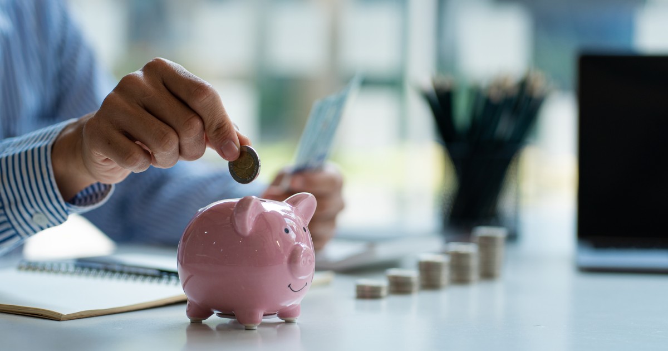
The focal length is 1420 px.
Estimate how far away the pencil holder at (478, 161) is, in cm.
148.5
